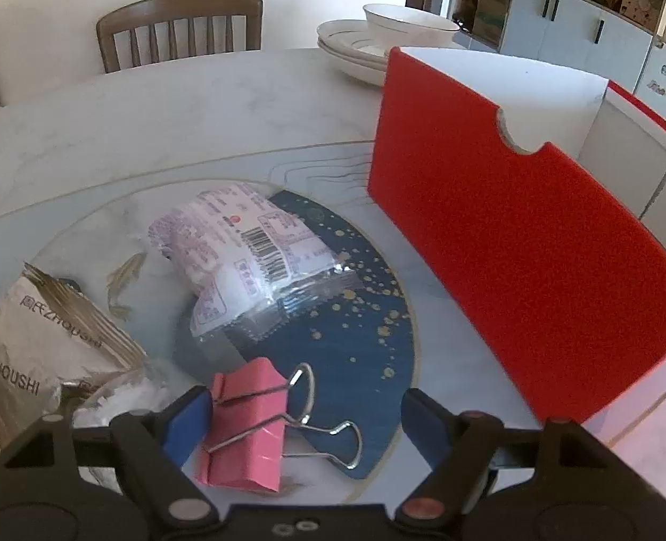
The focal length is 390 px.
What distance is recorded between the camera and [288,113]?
0.363 meters

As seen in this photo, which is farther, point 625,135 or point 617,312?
point 625,135

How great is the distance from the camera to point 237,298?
16.7cm

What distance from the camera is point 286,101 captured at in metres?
0.382

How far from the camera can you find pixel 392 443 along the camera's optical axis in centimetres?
16.3

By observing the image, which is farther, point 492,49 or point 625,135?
point 492,49

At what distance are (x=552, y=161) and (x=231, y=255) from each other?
0.464 ft

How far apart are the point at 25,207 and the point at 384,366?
0.298 meters

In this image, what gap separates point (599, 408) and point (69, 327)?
0.781 ft

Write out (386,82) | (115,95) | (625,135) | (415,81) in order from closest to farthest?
(415,81) → (386,82) → (625,135) → (115,95)

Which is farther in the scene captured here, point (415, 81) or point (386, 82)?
point (386, 82)

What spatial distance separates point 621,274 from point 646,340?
0.026 meters

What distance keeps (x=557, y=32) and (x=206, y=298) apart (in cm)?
243.6

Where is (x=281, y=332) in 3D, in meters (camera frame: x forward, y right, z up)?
(0.197, -0.026, -0.031)

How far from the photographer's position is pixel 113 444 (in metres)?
0.072

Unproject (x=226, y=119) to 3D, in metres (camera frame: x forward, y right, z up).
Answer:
(0.349, -0.099, 0.146)

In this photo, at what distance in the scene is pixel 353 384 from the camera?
18.1cm

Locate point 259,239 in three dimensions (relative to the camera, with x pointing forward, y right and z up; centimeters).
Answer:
(17.8, -3.3, 1.4)

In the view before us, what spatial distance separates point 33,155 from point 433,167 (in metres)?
0.370

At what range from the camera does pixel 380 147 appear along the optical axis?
0.819 feet

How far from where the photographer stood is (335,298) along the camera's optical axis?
0.215 m

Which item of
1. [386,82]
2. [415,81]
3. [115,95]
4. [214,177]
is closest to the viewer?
[415,81]

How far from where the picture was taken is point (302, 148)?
1.041ft
